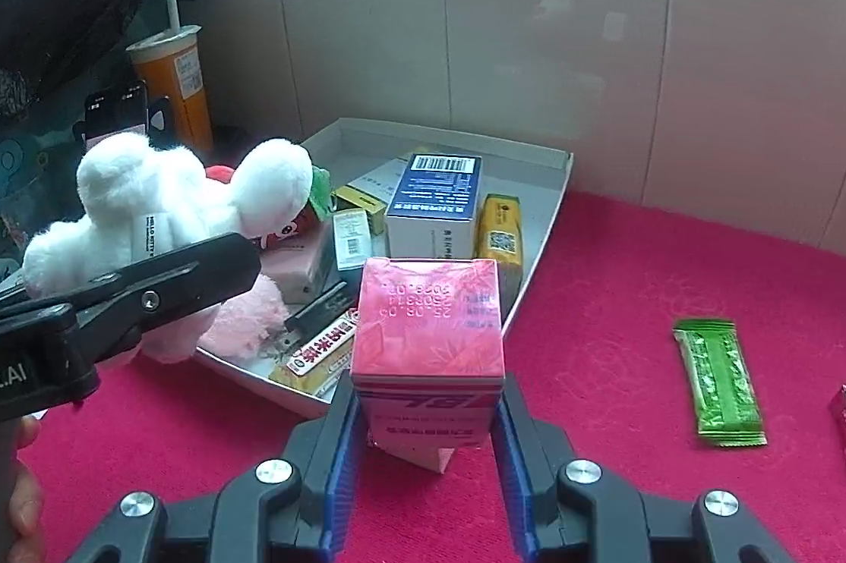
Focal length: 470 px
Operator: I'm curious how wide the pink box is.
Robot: Approximately 33 mm
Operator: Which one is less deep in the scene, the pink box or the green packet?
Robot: The pink box
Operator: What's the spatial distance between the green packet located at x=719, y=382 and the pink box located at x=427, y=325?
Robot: Approximately 227 mm
